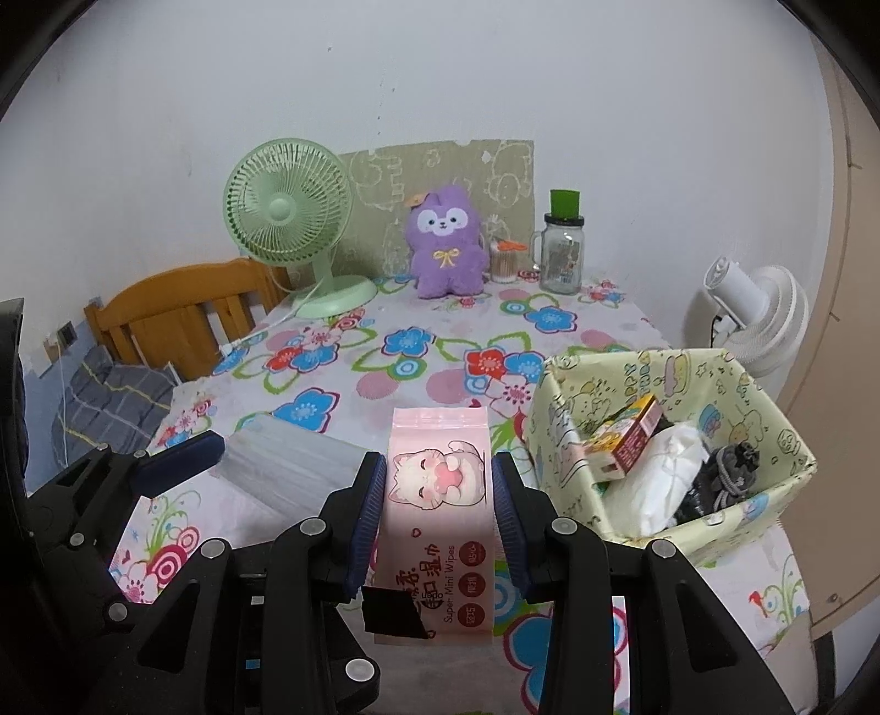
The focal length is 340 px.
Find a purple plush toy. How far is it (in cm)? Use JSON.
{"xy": [449, 242], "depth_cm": 55.3}
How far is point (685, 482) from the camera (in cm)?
15.2
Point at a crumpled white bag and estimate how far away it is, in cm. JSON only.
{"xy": [660, 478], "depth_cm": 15.8}
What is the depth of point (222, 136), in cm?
50.6
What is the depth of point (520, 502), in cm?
8.9
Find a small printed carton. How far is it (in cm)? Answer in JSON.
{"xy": [632, 440], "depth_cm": 19.3}
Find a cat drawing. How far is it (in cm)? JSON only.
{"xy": [436, 495], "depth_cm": 11.3}
